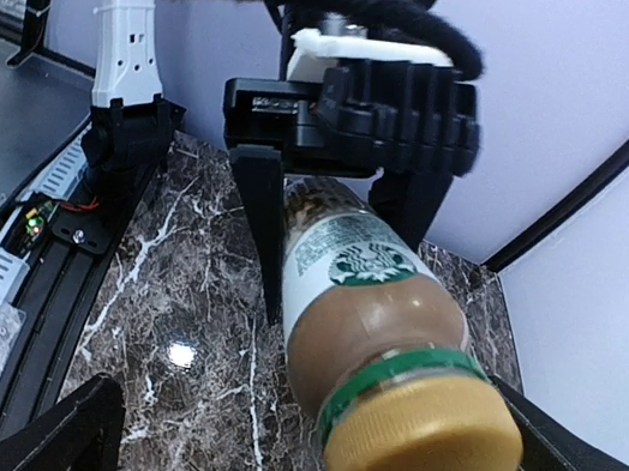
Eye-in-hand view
Q: depth check: moving the tan cap at pixel (436, 429) to the white label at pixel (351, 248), does it go closer to the camera or farther from it?
A: farther
Q: Quick question: up or down in the image to get the gripper away from the white label?
A: down
Q: Tell me which way the tan cap at pixel (436, 429) should move sideways to be centred in the frame.
A: left
